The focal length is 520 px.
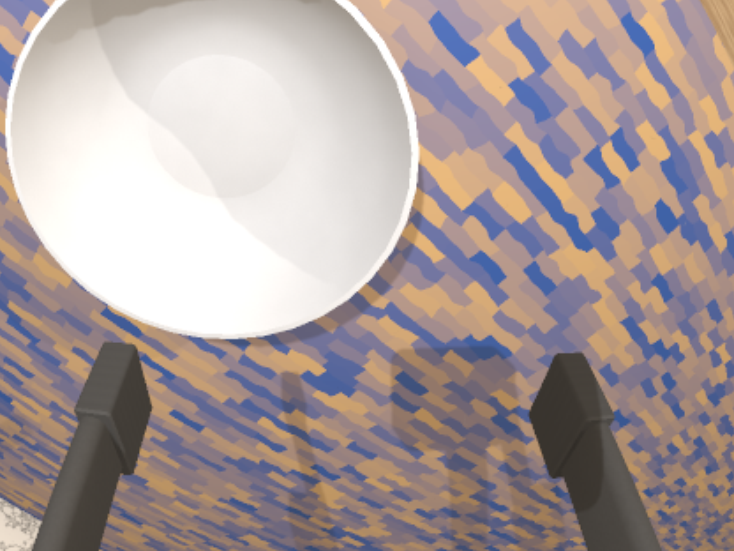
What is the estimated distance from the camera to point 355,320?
1.027 ft

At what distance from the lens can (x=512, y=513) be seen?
1.538 ft

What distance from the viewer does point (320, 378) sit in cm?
34.1

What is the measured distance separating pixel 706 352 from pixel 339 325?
299 millimetres

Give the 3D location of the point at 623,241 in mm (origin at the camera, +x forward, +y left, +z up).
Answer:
(291, -158, 19)

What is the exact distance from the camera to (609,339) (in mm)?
338

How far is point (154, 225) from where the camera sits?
0.825ft

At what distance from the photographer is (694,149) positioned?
10.15 inches

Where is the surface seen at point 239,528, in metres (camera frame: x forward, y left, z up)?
(0.464, 0.122, -0.256)

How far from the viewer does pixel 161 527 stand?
467 millimetres

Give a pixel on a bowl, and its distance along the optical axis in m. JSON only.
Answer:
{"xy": [212, 140], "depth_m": 0.239}

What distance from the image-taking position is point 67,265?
0.218 meters
